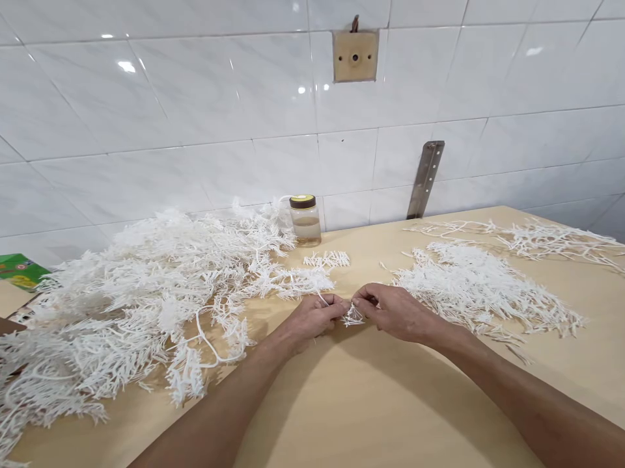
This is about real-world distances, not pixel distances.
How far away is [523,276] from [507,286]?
0.074 m

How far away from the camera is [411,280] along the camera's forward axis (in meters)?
0.425

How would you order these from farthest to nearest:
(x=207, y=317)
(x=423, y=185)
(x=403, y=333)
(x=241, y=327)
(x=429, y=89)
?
1. (x=423, y=185)
2. (x=429, y=89)
3. (x=207, y=317)
4. (x=241, y=327)
5. (x=403, y=333)

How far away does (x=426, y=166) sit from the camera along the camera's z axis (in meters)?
0.583

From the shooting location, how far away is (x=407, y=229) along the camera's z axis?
24.44 inches

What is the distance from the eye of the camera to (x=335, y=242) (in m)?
0.603

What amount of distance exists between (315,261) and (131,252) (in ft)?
1.241

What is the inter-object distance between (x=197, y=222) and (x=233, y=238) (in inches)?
3.90

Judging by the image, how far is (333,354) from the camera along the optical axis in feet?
1.034

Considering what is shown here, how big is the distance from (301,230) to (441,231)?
1.339 ft

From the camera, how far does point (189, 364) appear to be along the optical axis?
0.972ft

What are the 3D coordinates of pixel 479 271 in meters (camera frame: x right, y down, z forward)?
(0.333, 0.099, 0.417)

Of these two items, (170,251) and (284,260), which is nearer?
(170,251)

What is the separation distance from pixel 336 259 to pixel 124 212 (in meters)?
0.550

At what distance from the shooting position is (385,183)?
600 millimetres

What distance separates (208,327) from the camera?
375 millimetres

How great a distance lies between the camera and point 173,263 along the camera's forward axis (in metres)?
0.386

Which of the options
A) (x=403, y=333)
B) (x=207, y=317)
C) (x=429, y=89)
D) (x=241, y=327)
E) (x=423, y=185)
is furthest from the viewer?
(x=423, y=185)

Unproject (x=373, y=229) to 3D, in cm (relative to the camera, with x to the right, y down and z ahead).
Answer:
(18.9, -1.8, 64.3)

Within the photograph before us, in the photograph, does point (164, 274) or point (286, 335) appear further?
point (164, 274)

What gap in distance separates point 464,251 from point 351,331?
359 millimetres

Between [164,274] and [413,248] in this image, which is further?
[413,248]

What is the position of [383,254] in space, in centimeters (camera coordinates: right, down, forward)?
(18.1, 7.0, 52.6)
